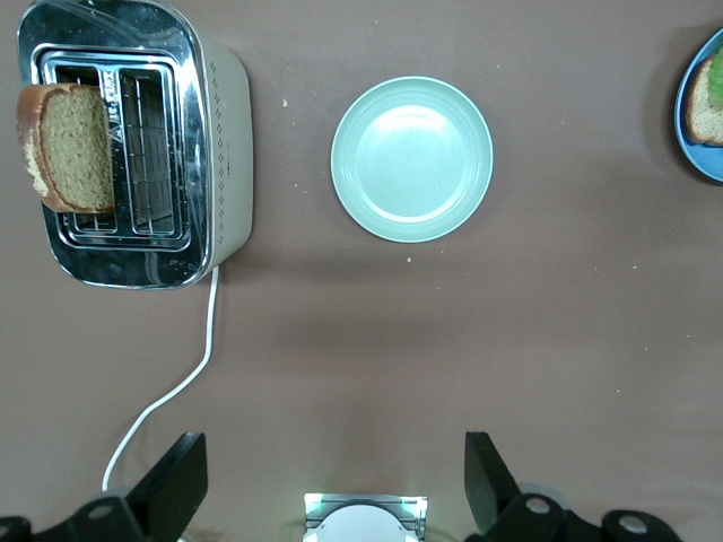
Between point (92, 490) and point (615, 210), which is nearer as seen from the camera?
point (615, 210)

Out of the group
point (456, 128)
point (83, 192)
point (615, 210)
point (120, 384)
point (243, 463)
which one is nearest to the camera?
point (83, 192)

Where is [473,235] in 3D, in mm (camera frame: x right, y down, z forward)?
(146, -54, 588)

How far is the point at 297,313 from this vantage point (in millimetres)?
613

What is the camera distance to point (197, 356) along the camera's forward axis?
2.058 feet

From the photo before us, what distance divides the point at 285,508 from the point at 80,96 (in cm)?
63.8

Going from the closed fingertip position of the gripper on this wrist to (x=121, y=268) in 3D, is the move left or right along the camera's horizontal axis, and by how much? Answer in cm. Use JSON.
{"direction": "left", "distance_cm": 21.6}

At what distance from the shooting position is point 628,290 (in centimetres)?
61.3

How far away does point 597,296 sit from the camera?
2.016 feet

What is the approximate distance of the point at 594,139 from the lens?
55.8cm

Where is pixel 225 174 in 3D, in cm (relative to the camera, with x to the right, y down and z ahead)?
(-13.9, -10.0, 43.3)

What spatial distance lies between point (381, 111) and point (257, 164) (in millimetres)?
170

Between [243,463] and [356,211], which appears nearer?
[356,211]

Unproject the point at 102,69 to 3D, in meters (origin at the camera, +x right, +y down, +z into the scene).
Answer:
(-0.218, -0.171, 0.359)

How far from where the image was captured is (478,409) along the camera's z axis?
0.661m

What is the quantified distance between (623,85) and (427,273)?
0.338 metres

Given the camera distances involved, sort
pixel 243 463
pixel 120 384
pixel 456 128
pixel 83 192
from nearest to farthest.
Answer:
pixel 83 192 → pixel 456 128 → pixel 120 384 → pixel 243 463

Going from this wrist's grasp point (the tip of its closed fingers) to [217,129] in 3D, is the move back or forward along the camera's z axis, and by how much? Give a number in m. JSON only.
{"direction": "forward", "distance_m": 0.237}

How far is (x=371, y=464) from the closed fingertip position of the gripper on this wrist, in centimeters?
57.1

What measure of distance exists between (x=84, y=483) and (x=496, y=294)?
0.700m

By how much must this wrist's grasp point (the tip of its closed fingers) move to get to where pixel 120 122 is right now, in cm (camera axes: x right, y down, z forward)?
(-19.9, -19.3, 20.7)

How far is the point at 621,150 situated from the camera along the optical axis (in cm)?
56.2

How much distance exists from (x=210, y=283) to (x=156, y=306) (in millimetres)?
86

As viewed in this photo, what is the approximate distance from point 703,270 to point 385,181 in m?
0.464

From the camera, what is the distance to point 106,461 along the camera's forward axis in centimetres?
67.3

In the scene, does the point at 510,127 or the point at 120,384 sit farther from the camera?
the point at 120,384

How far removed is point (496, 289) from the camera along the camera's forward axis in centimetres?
60.9
